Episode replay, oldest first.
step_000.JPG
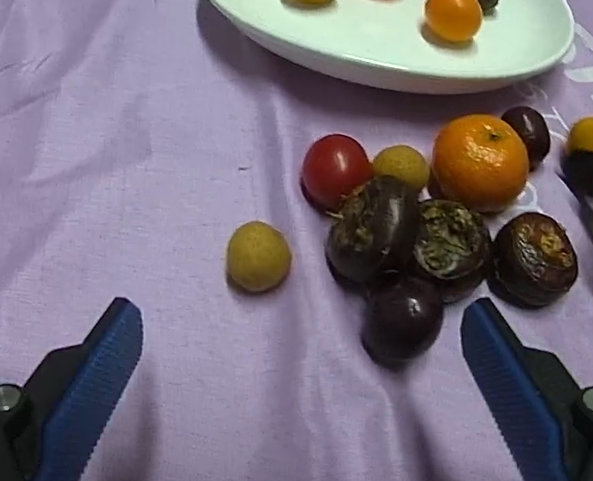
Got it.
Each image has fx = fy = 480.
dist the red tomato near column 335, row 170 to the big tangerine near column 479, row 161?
2.4 in

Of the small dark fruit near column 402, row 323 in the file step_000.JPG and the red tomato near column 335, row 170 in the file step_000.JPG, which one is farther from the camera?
the red tomato

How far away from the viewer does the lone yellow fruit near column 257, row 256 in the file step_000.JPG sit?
6.7 in

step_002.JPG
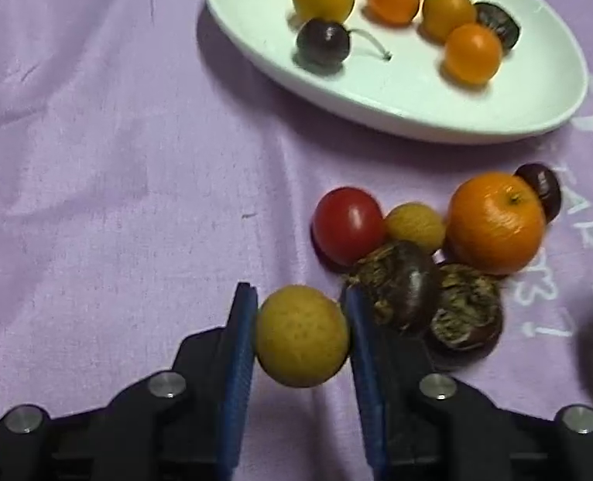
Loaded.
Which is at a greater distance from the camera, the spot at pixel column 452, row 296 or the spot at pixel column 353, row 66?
the spot at pixel column 353, row 66

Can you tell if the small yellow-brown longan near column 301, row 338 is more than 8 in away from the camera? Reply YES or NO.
NO

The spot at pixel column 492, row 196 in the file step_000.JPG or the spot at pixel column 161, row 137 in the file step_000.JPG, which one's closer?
the spot at pixel column 492, row 196 in the file step_000.JPG

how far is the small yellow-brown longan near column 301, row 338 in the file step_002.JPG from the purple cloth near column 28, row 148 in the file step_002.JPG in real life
6.6 in

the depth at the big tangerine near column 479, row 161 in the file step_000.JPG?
7.4 in

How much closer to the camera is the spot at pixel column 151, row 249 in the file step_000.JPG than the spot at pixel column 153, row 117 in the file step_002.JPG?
1.4 in

